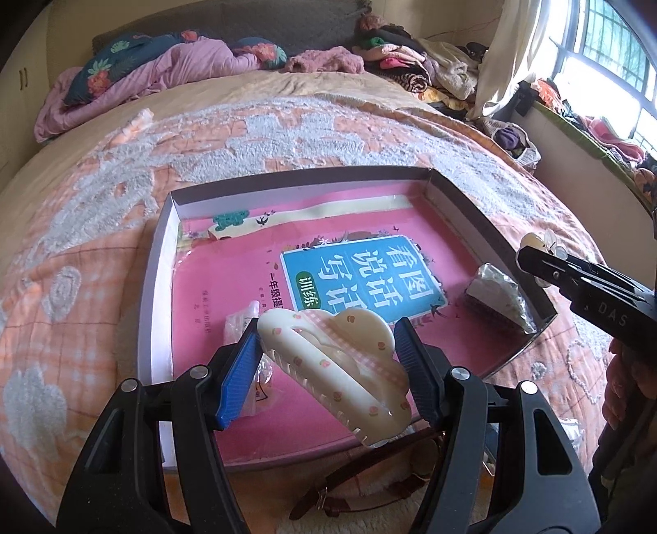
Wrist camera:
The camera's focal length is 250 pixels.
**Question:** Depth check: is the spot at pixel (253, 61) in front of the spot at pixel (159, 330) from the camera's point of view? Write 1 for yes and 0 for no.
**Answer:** 0

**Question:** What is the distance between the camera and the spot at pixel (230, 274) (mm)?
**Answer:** I'd estimate 190 mm.

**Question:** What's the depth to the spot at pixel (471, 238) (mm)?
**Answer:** It's roughly 242 mm from the lens.

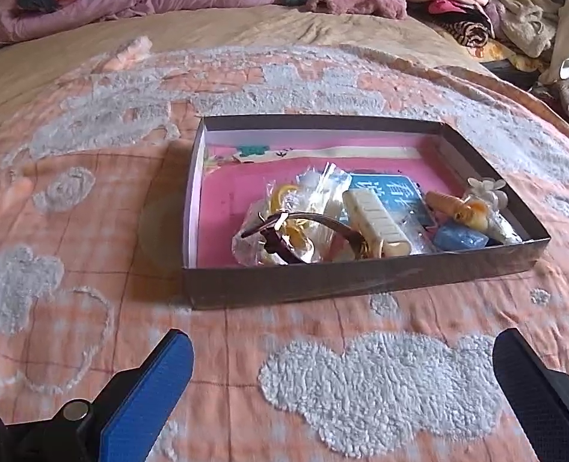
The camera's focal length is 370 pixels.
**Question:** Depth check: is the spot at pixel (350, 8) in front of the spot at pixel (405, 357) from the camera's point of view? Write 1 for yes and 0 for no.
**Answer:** 0

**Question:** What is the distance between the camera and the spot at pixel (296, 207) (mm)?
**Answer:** I'd estimate 283 mm.

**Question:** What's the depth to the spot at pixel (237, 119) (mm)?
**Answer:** It's roughly 399 mm from the lens.

